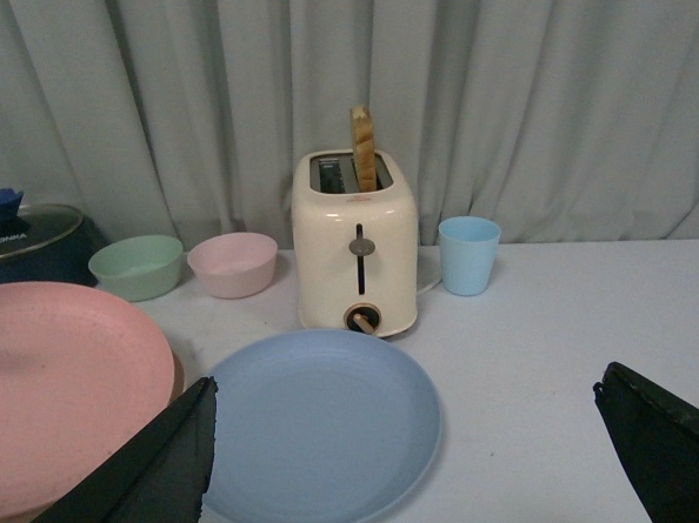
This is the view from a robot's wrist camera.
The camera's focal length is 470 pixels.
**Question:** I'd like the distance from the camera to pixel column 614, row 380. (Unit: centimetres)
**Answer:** ~9.2 centimetres

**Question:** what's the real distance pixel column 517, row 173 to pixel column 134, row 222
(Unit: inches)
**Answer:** ~21.7 inches

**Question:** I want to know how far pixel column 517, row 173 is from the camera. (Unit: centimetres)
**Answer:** ~65.1 centimetres

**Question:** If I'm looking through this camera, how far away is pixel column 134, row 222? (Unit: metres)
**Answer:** ~0.684 metres

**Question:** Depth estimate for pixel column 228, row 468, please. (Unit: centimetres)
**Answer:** ~37.8 centimetres

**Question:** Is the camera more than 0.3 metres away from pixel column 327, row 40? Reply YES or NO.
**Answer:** YES

